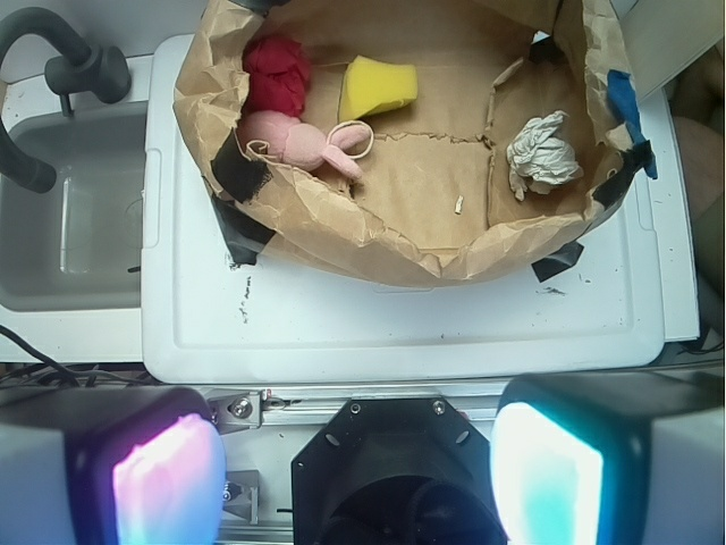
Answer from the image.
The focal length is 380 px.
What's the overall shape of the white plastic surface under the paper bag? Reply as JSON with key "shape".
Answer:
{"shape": "rectangle with rounded corners"}
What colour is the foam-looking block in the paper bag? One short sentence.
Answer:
The block is yellow.
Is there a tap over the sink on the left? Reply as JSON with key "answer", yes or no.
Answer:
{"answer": "yes"}
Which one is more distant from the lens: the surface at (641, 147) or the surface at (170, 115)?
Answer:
the surface at (170, 115)
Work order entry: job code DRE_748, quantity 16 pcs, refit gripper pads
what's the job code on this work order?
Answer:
DRE_748
